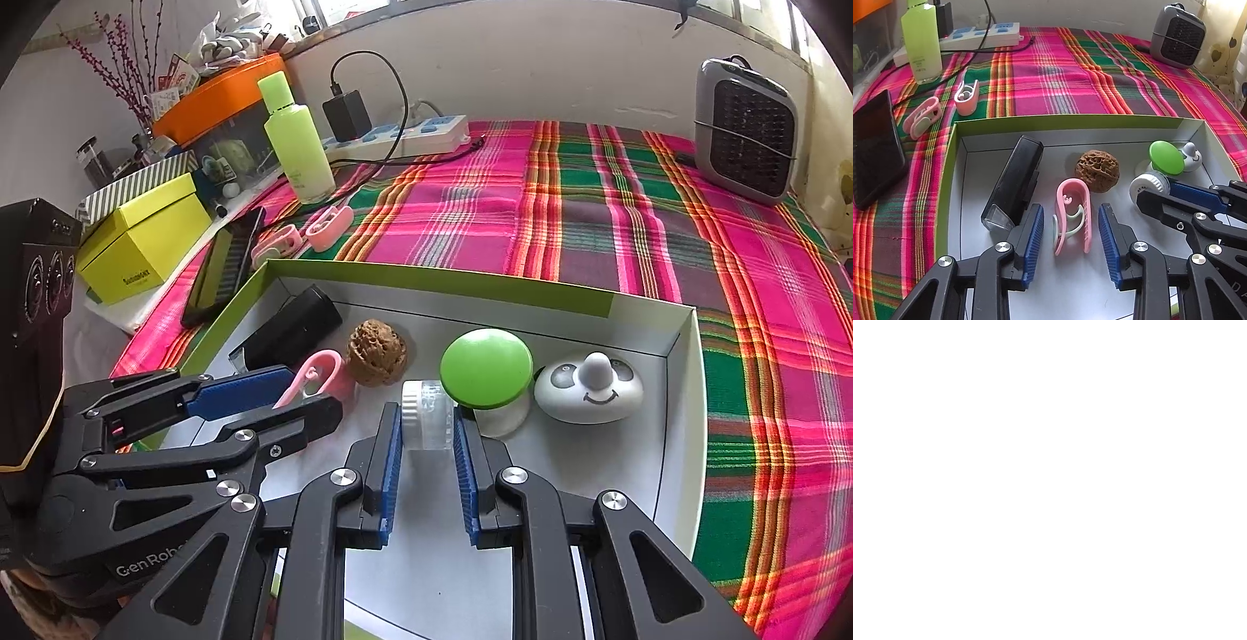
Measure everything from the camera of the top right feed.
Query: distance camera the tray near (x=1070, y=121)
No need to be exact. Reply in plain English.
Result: The distance between the lens and the tray near (x=1070, y=121) is 6 in.
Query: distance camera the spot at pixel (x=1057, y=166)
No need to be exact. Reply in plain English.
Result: The distance between the lens and the spot at pixel (x=1057, y=166) is 6 in.
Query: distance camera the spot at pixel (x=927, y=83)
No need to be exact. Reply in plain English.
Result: The distance between the lens and the spot at pixel (x=927, y=83) is 9 in.
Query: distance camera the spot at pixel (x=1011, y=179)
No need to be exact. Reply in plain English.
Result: The distance between the lens and the spot at pixel (x=1011, y=179) is 5 in.
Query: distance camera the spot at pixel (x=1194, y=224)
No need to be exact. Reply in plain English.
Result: The distance between the lens and the spot at pixel (x=1194, y=224) is 3 in.
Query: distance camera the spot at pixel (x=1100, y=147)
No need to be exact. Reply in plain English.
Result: The distance between the lens and the spot at pixel (x=1100, y=147) is 7 in.
